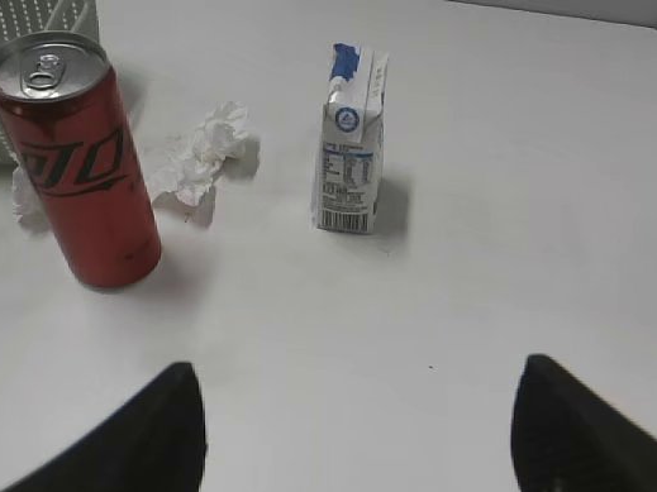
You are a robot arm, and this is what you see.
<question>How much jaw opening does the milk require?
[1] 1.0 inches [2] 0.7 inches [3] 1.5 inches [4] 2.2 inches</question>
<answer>3</answer>
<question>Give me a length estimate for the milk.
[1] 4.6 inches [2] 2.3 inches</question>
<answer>1</answer>
